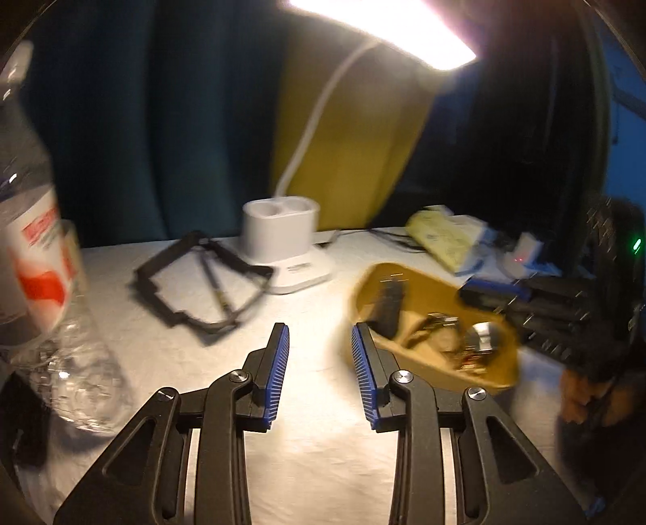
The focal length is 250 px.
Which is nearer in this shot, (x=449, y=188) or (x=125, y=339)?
(x=125, y=339)

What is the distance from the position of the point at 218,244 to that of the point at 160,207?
0.109m

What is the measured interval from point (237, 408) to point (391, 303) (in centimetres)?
13.0

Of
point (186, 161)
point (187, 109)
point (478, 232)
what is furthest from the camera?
point (478, 232)

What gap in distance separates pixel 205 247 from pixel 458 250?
1.169 ft

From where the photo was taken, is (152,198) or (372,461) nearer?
(372,461)

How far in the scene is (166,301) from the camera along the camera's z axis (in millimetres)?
218

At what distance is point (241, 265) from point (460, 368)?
0.256 metres

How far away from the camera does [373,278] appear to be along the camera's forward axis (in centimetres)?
24.2

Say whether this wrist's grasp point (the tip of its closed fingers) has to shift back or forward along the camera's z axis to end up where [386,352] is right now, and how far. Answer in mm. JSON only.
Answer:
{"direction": "back", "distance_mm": 36}

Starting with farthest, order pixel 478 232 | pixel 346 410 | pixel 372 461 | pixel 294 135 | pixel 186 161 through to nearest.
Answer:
pixel 478 232 → pixel 294 135 → pixel 186 161 → pixel 346 410 → pixel 372 461

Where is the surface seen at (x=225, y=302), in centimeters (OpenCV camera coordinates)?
(-9.4, 3.8, 23.3)

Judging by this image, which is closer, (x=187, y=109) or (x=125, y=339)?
(x=125, y=339)

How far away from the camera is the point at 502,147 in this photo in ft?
1.715

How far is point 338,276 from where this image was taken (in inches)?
12.20

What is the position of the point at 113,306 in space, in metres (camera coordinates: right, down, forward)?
(-0.214, 0.045, 0.188)

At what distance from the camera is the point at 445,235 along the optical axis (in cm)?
35.4

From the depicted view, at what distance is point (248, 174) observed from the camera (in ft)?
1.046

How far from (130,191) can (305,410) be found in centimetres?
31.6

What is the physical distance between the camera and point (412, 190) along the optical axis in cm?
48.3

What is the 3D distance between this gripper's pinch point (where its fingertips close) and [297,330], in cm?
10.2

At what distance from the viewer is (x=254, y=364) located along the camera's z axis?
0.087m

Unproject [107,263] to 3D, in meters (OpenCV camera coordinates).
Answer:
(-0.274, 0.000, 0.234)

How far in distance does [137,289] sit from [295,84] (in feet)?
1.016

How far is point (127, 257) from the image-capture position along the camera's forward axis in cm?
25.4

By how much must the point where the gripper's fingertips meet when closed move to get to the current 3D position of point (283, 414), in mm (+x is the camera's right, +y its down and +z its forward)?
(-26, 73, 23)

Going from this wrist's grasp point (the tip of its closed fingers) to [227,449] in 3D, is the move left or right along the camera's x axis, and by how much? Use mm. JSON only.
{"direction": "left", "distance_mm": 23}
